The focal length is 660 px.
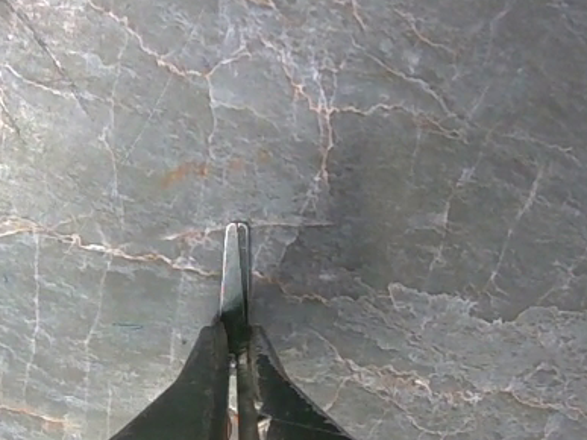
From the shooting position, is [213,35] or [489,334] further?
[489,334]

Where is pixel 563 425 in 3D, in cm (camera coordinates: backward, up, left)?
(-16.2, -5.0, -6.6)

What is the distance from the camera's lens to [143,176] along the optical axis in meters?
0.14

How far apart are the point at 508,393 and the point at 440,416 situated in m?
0.02

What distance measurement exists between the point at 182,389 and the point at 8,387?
0.247ft

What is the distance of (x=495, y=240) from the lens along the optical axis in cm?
14.7

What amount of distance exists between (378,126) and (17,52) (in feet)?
0.24

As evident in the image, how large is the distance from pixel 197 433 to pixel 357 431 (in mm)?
86

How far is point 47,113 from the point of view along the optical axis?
13.4 centimetres

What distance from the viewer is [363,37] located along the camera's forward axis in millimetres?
133

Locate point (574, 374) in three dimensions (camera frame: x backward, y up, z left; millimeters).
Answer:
(-158, -37, -66)

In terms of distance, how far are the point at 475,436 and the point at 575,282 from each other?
0.04m

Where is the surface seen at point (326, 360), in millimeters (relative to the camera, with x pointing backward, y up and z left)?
(-154, -33, -8)

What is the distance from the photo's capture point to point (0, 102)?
5.22 inches

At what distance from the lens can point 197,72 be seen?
0.437ft

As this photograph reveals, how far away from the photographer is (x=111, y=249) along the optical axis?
0.470 ft

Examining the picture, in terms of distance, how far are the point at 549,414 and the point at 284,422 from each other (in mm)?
99

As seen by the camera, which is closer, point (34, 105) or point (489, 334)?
point (34, 105)

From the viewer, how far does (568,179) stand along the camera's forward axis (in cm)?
14.3

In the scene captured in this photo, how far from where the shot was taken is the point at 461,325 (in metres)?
0.15
